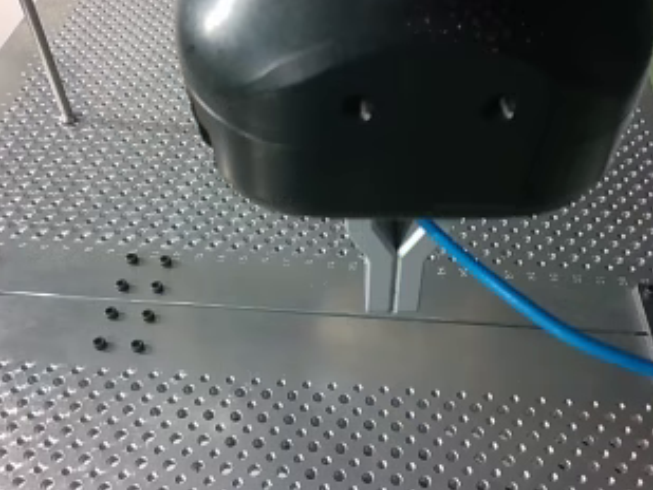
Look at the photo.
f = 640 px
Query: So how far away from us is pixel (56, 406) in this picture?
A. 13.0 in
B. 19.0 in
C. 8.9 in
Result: B. 19.0 in
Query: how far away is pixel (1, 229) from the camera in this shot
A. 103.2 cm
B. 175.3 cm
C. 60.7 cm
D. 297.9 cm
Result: C. 60.7 cm
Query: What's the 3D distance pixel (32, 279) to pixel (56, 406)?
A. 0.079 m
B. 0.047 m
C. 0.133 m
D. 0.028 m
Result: C. 0.133 m
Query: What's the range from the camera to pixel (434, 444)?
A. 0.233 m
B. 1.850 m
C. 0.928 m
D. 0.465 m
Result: D. 0.465 m
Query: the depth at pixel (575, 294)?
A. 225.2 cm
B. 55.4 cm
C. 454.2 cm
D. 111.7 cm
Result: B. 55.4 cm
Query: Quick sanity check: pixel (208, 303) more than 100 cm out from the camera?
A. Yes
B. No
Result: B. No
